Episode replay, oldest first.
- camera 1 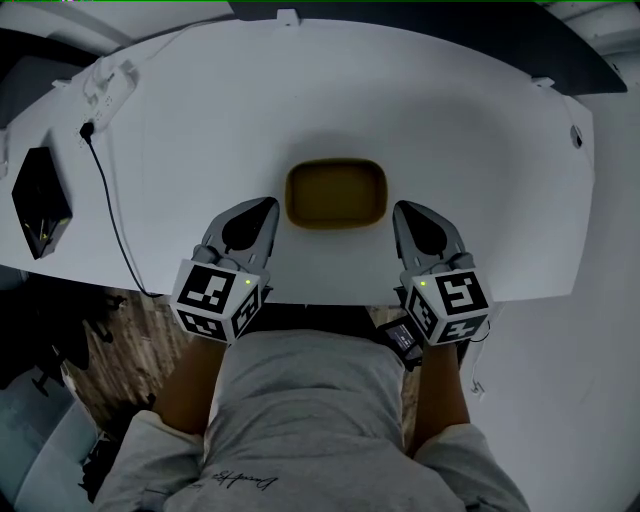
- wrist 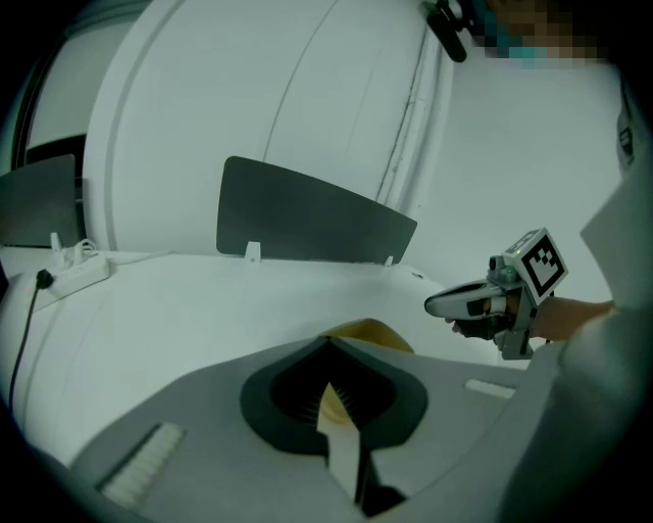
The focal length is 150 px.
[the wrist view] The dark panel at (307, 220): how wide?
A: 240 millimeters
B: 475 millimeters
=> A: 240 millimeters
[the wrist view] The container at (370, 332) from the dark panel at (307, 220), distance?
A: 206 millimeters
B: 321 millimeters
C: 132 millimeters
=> B: 321 millimeters
